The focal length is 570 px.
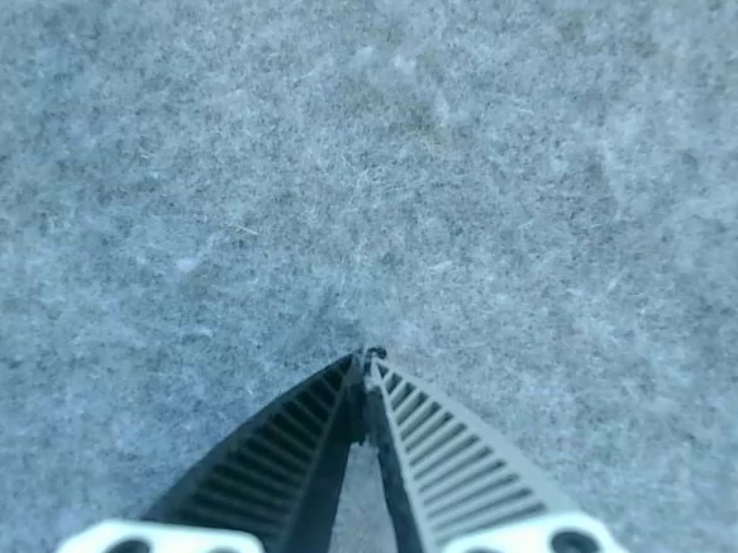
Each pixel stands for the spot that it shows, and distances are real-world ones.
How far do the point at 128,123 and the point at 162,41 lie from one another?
22 mm

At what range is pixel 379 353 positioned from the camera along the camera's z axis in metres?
0.13

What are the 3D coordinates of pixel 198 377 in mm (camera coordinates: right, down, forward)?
(-38, 23, 129)

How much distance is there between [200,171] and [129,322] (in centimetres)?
3.8

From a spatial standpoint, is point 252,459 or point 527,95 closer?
point 252,459

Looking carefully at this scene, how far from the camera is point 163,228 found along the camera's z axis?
0.13 m

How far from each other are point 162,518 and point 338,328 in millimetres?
59

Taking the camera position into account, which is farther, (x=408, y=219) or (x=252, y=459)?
(x=408, y=219)

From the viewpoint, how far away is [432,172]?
5.22 inches

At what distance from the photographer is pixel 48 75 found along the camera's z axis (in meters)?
0.14

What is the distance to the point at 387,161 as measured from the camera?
5.26 inches

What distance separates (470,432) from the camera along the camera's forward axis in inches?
3.73

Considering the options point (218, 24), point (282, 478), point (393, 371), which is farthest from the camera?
point (218, 24)

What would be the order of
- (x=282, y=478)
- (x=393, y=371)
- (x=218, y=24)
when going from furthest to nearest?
(x=218, y=24)
(x=393, y=371)
(x=282, y=478)

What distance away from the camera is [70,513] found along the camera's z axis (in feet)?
0.41

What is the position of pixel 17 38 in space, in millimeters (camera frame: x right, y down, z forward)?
(-86, -58, 142)

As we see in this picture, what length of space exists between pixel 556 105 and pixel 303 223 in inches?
2.56

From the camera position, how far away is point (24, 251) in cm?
13.5

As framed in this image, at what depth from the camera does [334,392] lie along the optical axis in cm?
11.3

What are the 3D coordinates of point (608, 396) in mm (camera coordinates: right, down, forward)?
(52, 26, 123)

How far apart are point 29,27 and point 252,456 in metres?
0.12

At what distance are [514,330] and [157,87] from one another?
0.10 m

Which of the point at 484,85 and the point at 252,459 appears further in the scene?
the point at 484,85
